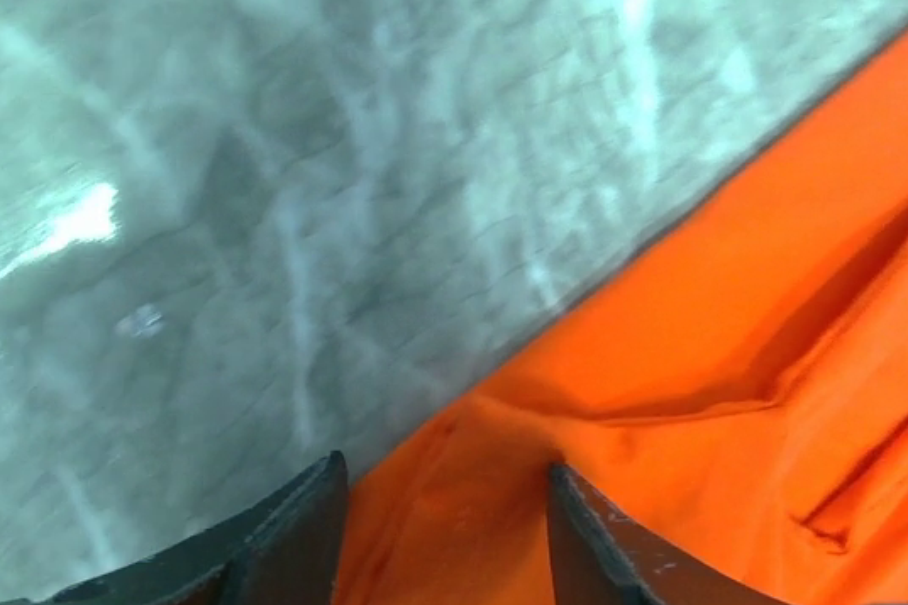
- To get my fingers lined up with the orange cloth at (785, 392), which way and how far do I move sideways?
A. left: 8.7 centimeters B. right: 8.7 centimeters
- B. right: 8.7 centimeters
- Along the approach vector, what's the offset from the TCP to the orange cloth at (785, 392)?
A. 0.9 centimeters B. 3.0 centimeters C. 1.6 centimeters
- B. 3.0 centimeters
